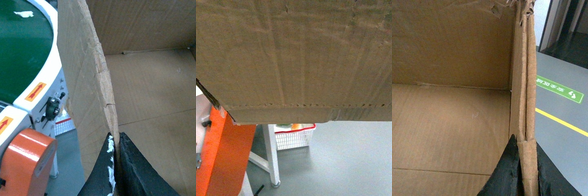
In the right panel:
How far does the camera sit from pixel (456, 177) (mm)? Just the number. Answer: 228
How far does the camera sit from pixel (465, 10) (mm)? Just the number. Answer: 174
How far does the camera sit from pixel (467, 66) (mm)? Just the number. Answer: 255
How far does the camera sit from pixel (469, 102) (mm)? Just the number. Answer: 291
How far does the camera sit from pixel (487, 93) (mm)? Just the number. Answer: 295
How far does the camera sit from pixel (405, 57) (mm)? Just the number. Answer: 253
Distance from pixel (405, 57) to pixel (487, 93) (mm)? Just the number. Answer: 136
